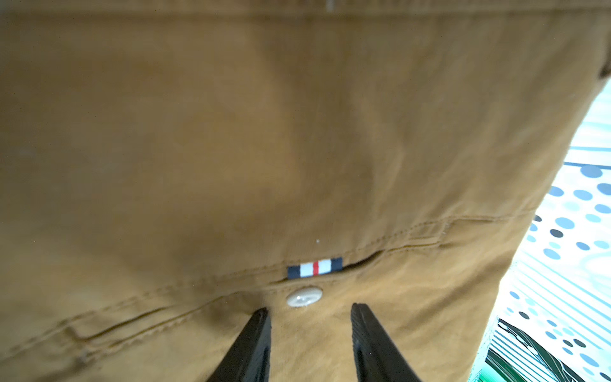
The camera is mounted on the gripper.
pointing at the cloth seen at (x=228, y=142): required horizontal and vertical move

24 mm left; 71 mm up.

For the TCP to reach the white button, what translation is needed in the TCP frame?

1 mm left; 2 mm up; 6 mm forward.

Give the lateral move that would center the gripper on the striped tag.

9 mm right.

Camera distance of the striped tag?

100 mm.

